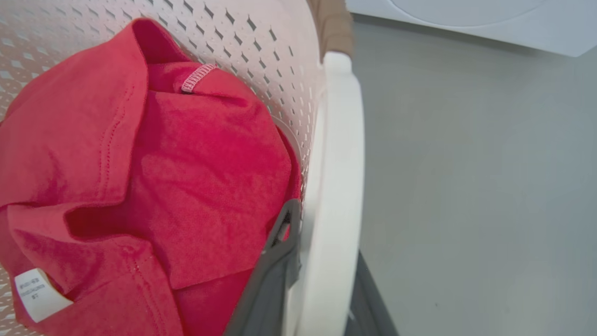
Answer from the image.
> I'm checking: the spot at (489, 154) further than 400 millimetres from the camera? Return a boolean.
false
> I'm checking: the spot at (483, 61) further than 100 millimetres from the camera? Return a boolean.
true
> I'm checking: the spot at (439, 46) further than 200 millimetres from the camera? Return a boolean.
true
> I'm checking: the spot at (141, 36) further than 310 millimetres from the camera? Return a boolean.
false
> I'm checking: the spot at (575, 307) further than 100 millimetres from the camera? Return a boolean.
true
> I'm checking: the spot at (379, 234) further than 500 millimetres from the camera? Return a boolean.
false
